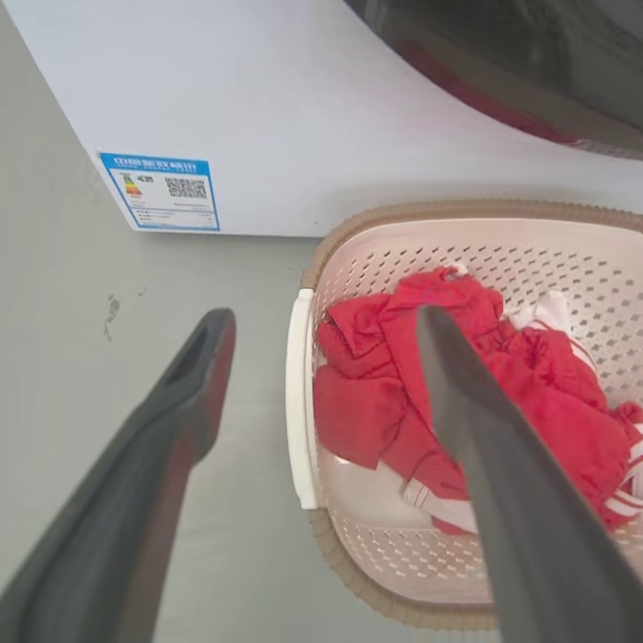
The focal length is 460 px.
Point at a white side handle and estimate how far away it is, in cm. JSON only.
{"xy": [300, 419], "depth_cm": 23.6}
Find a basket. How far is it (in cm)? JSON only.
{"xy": [601, 254], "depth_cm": 36.7}
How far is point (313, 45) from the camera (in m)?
0.219
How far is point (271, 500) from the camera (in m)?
0.377
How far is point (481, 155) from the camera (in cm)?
30.3
